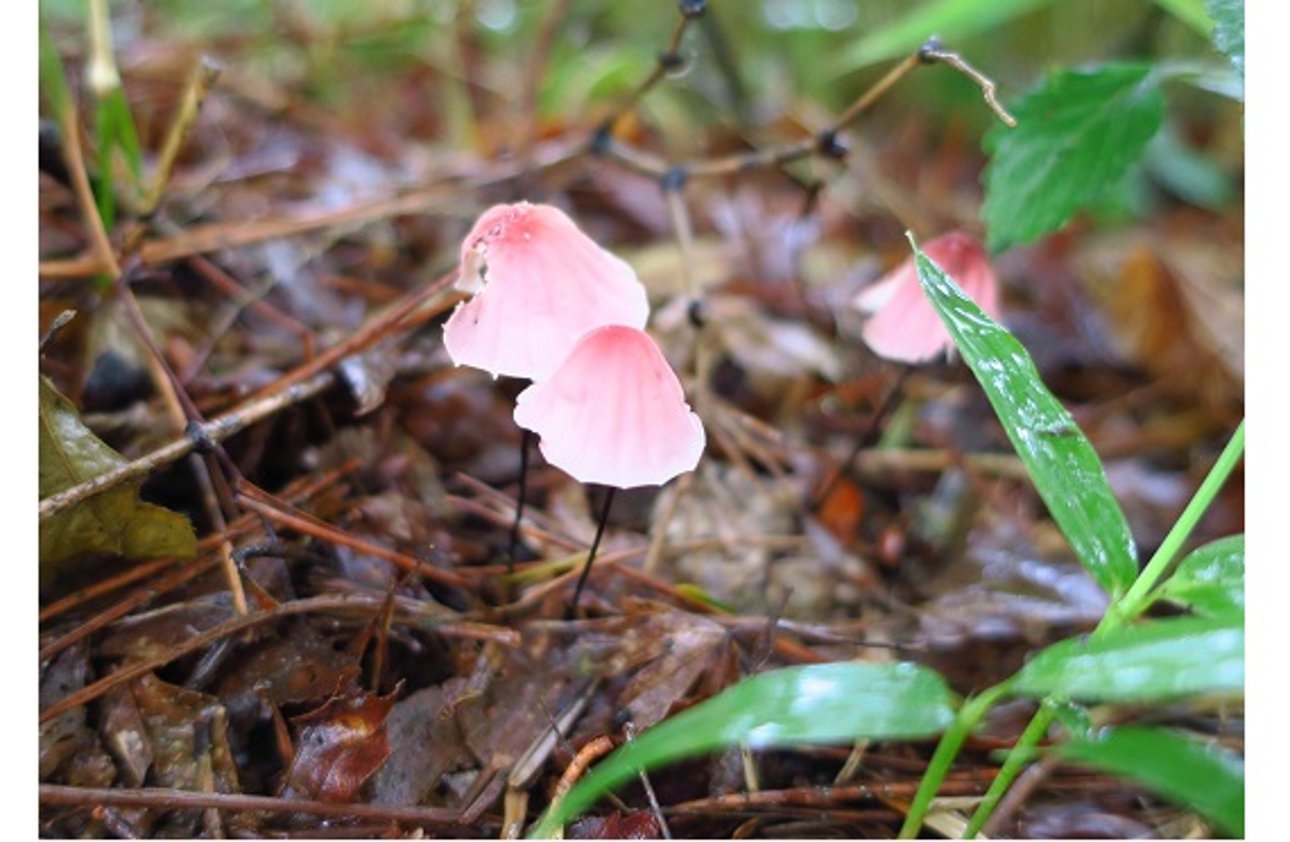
[INFO] camera range to the pink mushroom located at (535, 290): 148 mm
[INFO] distance from camera to the twig located at (234, 630): 141 mm
[INFO] Euclidean the yellow-green leaf located at (100, 510)–the twig located at (234, 630): 18 mm
[INFO] sensor-to-point (510, 302) distance: 147 mm
[INFO] measured depth of the slender dark stem located at (865, 437): 180 mm
[INFO] point (858, 385) or the yellow-green leaf located at (100, 510) farther away: point (858, 385)
[INFO] depth reading for the green blade of grass located at (1037, 435): 128 mm
[INFO] the green plant stem located at (1180, 533) distance from viewpoint: 126 mm
